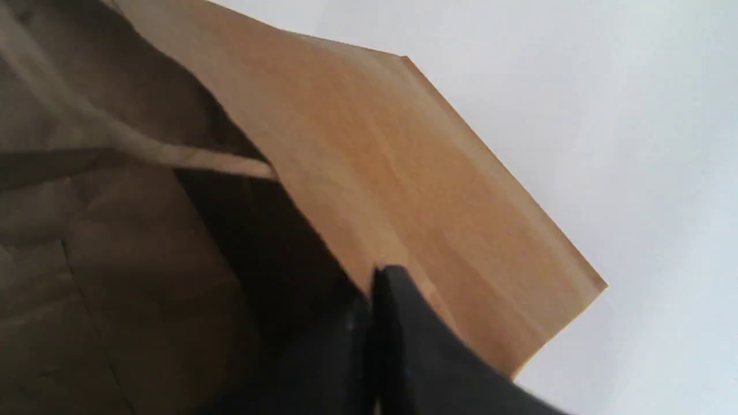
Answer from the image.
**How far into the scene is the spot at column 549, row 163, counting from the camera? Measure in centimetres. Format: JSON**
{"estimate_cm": 36.8}

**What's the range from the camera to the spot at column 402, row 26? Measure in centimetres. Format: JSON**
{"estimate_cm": 44.1}

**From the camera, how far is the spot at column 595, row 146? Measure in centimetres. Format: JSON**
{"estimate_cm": 35.5}

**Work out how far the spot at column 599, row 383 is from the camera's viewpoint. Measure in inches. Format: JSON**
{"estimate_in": 13.0}

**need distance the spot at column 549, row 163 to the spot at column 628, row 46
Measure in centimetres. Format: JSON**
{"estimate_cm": 9.3}

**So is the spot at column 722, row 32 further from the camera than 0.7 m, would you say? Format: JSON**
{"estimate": false}

